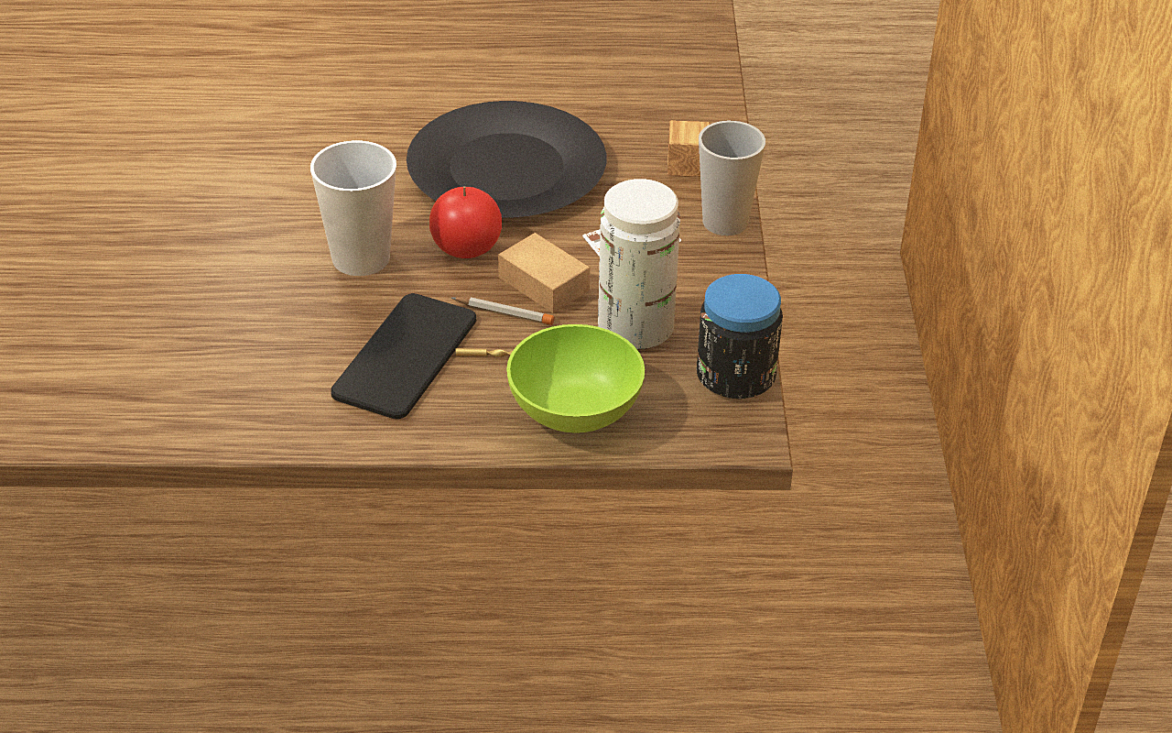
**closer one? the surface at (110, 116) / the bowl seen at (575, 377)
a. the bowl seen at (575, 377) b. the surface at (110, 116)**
a. the bowl seen at (575, 377)

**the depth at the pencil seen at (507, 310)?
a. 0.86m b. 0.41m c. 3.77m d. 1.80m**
d. 1.80m

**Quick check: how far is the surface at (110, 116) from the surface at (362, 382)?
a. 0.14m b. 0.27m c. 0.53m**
c. 0.53m

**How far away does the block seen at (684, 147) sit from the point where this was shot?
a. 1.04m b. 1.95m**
b. 1.95m

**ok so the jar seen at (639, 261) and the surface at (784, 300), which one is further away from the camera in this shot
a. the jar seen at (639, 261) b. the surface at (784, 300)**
b. the surface at (784, 300)

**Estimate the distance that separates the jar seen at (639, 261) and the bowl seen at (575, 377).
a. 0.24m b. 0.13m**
b. 0.13m

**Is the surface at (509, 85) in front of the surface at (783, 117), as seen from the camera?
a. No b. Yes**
b. Yes

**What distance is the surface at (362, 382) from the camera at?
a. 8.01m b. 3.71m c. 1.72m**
c. 1.72m

